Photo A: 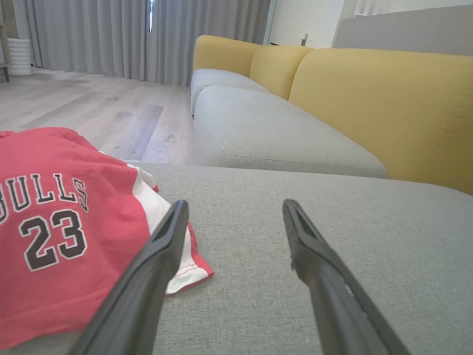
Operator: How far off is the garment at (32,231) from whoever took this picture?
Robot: It's about 0.140 m away.
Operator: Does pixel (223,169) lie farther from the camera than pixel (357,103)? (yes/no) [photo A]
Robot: No.
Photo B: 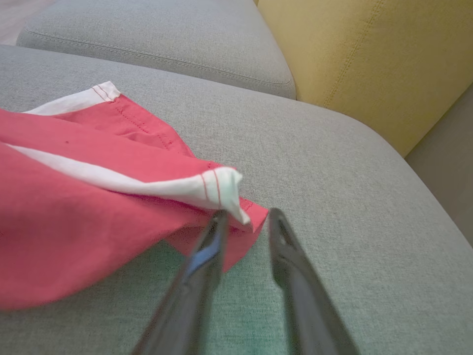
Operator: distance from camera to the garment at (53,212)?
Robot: About 0.085 m from the camera.
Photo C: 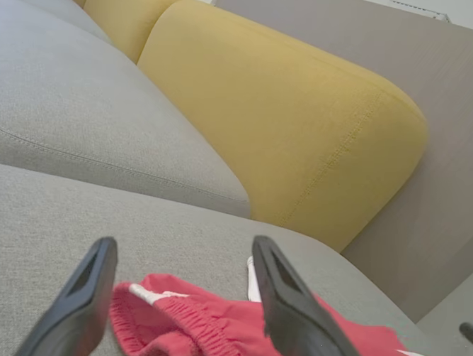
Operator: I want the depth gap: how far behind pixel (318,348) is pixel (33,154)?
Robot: Roughly 0.373 m.
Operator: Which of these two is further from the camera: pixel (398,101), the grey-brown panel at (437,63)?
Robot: The grey-brown panel at (437,63), by depth.
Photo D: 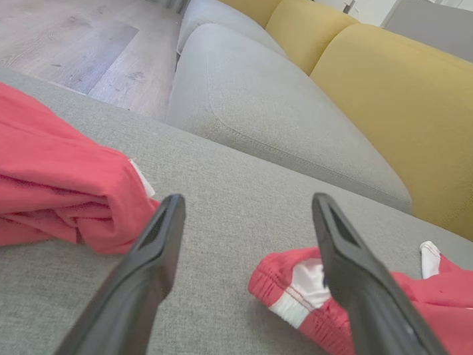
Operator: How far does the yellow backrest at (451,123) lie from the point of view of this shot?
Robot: That's 0.785 m.
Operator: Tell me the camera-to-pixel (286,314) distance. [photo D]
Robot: Looks like 0.183 m.
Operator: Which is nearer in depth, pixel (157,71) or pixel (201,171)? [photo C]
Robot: Pretty sure it's pixel (201,171).
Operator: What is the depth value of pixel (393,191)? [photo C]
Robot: Pixel (393,191) sits about 0.889 m away.
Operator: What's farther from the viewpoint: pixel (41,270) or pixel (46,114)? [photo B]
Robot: Pixel (46,114), it's more distant.
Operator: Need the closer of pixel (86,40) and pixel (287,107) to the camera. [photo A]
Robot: It's pixel (287,107).
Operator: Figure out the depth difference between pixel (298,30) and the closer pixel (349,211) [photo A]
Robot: About 1.963 m further away.
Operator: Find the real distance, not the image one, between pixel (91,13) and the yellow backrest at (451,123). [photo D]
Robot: Straight line: 1.958 m.
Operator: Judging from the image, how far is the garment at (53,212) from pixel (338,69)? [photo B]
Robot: Straight line: 0.521 m.
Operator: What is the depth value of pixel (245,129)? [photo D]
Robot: Pixel (245,129) sits about 0.593 m away.
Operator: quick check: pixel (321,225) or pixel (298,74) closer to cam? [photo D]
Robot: Pixel (321,225) is closer.
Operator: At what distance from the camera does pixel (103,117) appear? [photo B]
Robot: Maybe 0.201 m.
